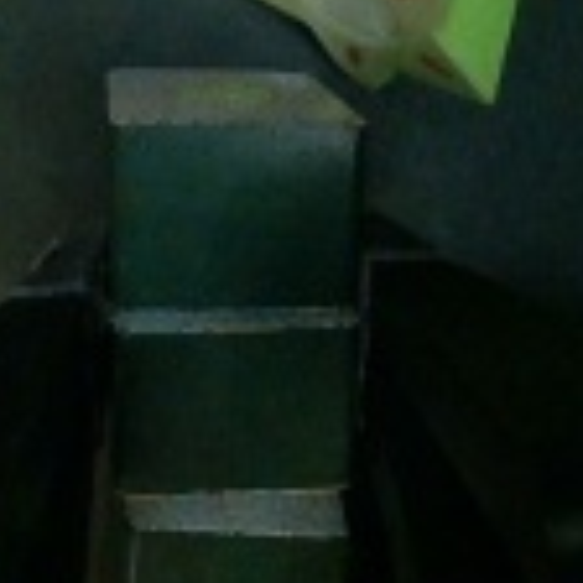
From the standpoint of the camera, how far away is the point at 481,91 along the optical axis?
130 millimetres

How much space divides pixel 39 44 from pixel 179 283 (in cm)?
4.8

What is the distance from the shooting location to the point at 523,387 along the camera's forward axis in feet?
0.294

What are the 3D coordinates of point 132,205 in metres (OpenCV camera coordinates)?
(-0.023, -0.009, 0.115)

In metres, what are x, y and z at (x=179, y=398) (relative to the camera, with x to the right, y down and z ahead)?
(-0.016, 0.012, 0.120)

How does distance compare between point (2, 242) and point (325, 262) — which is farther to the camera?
point (2, 242)

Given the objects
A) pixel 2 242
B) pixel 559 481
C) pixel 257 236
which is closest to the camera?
pixel 559 481

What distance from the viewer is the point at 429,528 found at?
11.7cm

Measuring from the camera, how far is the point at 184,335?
11.8 cm

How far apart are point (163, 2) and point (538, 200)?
3.17 inches

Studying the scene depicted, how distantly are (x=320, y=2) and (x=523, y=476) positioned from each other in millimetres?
72

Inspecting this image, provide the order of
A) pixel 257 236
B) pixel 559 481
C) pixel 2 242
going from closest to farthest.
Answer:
pixel 559 481
pixel 257 236
pixel 2 242

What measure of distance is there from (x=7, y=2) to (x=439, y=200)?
87mm

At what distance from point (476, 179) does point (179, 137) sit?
0.243 feet

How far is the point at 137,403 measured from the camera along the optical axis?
12.0 centimetres

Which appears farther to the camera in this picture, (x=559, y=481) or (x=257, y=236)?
(x=257, y=236)

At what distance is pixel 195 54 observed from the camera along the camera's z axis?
0.147 m

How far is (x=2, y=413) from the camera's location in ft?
0.274

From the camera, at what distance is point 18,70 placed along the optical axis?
140 millimetres

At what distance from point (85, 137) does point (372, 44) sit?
53mm

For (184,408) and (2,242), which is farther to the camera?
(2,242)

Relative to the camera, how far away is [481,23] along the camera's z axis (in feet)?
0.420

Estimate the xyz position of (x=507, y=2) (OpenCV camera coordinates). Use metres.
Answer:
(0.034, -0.034, 0.132)
